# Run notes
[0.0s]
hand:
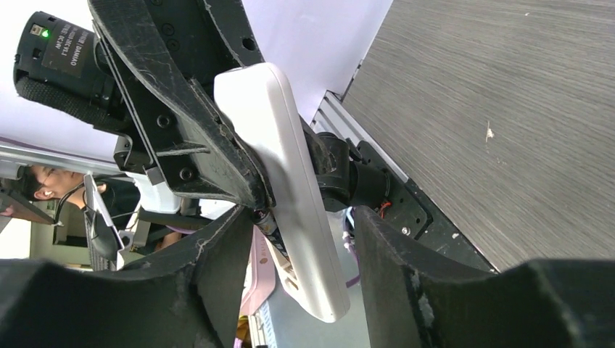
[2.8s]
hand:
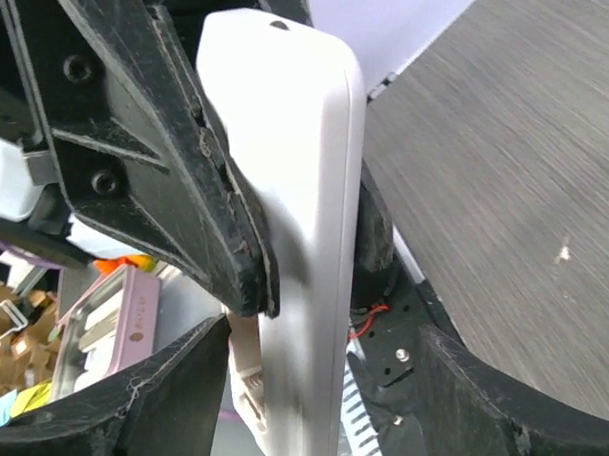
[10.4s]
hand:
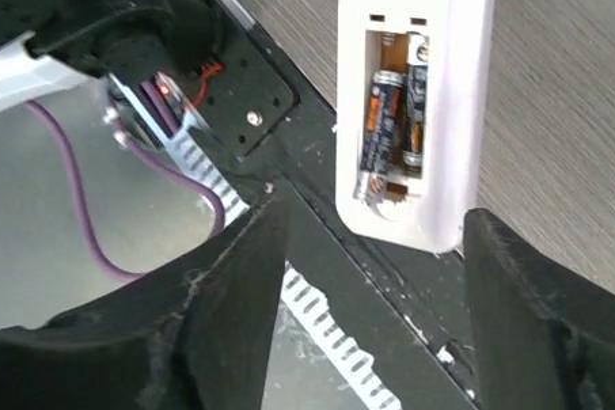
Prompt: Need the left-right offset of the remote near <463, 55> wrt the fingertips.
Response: right: 2.6 centimetres

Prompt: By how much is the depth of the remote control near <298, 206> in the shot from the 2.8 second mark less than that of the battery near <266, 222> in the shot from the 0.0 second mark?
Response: 4.9 centimetres

